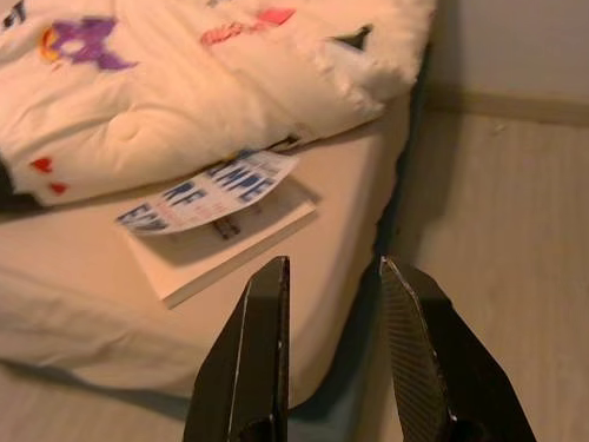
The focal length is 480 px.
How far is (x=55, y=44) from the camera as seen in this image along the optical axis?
609 millimetres

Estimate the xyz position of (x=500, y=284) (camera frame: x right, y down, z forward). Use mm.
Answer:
(393, 122, 925)

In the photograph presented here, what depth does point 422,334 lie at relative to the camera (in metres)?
0.08

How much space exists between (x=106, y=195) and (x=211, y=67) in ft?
0.66

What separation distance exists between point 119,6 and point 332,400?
23.56 inches

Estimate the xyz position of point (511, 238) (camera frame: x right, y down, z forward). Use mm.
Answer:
(442, 37, 982)

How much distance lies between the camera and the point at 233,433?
0.07 meters

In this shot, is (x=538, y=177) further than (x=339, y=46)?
Yes

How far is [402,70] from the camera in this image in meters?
0.62

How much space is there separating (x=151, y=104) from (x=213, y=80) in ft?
0.26

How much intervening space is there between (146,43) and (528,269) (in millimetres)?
789

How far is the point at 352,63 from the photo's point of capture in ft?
1.91

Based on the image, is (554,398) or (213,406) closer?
(213,406)

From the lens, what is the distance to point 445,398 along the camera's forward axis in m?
0.07

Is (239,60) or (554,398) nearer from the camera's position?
(239,60)

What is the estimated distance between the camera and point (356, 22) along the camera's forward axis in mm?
688

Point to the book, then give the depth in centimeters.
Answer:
(213,209), 51.5 centimeters

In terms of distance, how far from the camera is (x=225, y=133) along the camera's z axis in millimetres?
575
